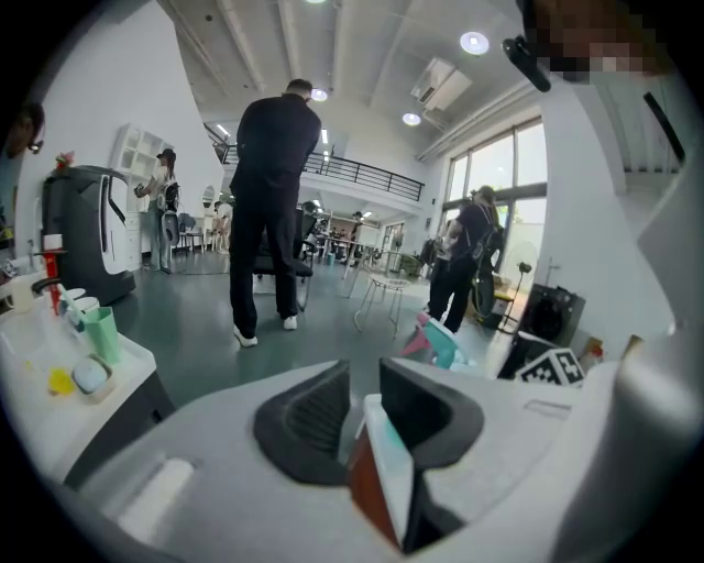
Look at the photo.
camera range to the spot at (459, 170) = 4.35 m
viewer distance to the spot at (334, 141) = 5.09 m
farther from lens, the spot at (295, 247) or the spot at (310, 175) = The spot at (310, 175)
